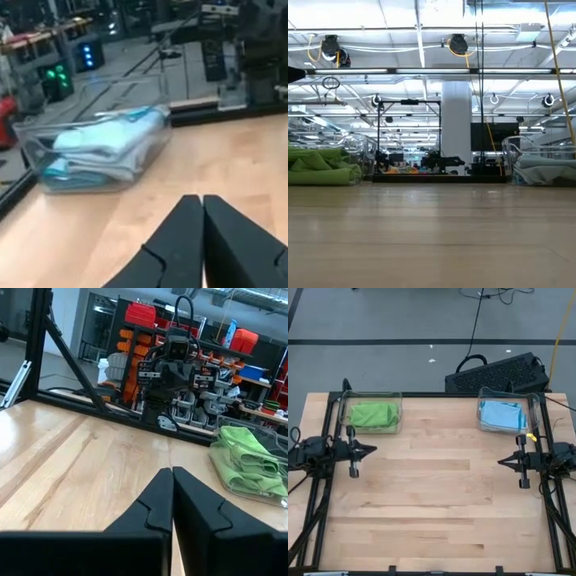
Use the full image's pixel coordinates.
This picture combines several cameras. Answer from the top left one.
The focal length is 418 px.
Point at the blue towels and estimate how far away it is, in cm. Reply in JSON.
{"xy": [99, 153], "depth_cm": 57.1}
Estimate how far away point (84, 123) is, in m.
0.639
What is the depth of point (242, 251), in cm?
7.4
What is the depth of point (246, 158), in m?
0.595
